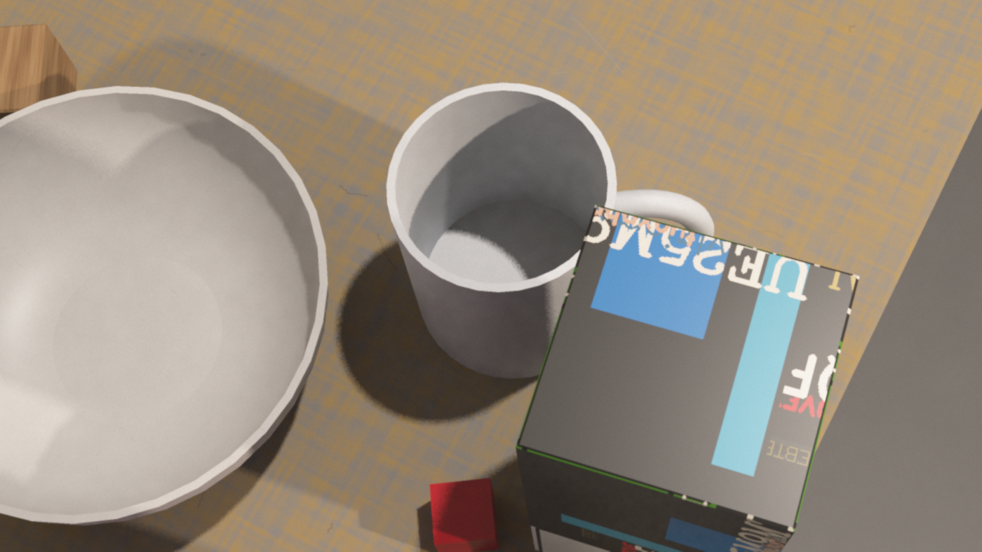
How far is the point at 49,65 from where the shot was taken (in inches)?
23.10

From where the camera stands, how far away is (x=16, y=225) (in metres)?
0.576

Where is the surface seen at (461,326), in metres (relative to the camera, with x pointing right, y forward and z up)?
(-0.011, 0.512, -0.019)

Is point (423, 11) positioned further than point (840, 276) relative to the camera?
Yes

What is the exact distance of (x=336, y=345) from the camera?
56.8 centimetres

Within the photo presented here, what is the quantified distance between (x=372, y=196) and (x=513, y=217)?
0.200ft

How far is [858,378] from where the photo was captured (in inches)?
55.76

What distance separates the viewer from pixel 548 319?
502mm

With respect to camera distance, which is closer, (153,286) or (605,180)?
(605,180)

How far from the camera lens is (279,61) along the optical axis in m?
0.618

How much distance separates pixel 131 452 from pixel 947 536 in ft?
3.310

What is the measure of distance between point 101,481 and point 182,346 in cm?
6.4

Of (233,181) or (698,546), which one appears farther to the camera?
(233,181)

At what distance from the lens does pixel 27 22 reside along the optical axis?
0.634 meters

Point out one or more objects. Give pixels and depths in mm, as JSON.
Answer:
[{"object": "cube", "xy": [463, 516], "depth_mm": 516}, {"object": "box", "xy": [680, 393], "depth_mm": 350}]

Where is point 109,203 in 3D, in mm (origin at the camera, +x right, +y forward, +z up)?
(-160, 585, 30)

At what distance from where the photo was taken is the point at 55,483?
534mm

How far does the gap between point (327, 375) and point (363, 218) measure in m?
0.070
